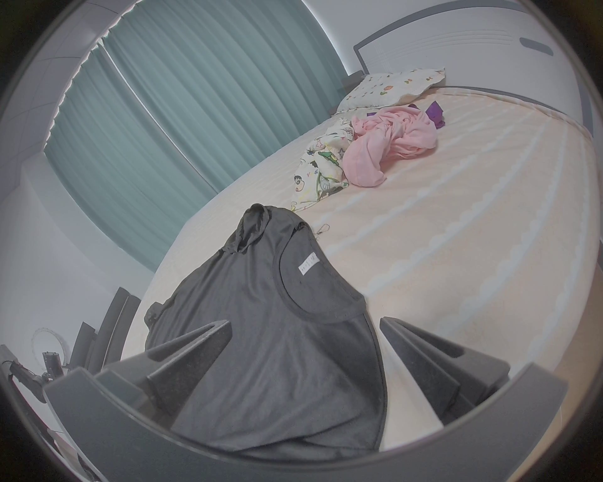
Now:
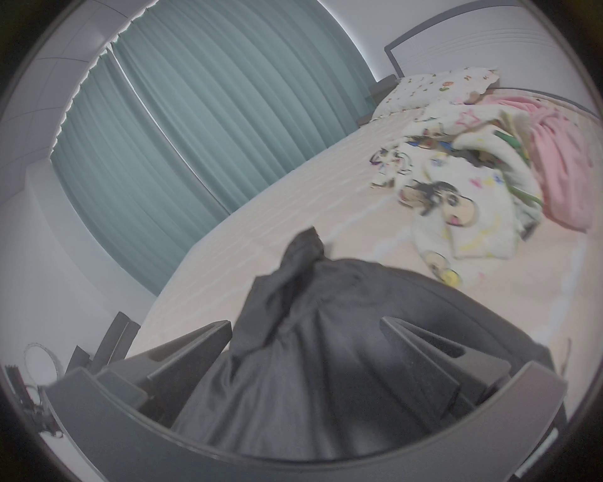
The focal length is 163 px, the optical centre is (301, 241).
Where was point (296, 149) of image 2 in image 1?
[274, 136]
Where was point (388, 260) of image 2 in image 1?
[281, 206]
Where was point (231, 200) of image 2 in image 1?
[218, 181]
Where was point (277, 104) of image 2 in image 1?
[257, 98]
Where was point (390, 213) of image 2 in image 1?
[292, 189]
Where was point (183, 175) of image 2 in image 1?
[176, 161]
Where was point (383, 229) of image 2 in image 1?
[286, 195]
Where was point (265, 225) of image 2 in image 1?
[243, 198]
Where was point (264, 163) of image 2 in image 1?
[246, 148]
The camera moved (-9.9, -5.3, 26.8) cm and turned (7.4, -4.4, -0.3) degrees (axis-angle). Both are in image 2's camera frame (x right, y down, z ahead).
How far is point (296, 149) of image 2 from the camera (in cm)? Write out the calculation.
Same point in image 1: (274, 136)
Lens distortion: too large to triangulate
Depth ≈ 119.3 cm
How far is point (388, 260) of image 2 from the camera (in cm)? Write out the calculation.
Same point in image 1: (281, 206)
Lens distortion: too large to triangulate
Depth ≈ 14.3 cm
